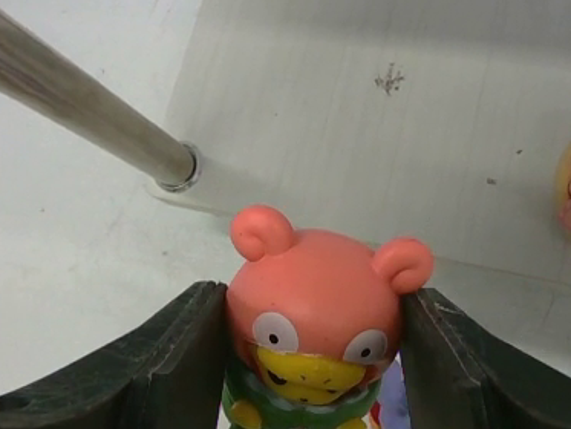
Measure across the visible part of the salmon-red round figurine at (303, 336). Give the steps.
Physical size: about 3.7 cm
Edge pixels: (229, 320), (393, 356)
Apparent size = sqrt((393 - 229)^2 + (356 - 320)^2) = 168 px
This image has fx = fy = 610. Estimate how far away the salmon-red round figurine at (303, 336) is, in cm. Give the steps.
Distance from the camera = focal length * physical size / apparent size = 610 * 3.7 / 168 = 13.4 cm
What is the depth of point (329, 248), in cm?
13.4
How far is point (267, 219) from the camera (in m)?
0.128
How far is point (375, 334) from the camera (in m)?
0.128
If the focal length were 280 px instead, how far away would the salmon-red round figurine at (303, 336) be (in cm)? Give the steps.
Distance from the camera = focal length * physical size / apparent size = 280 * 3.7 / 168 = 6.2 cm
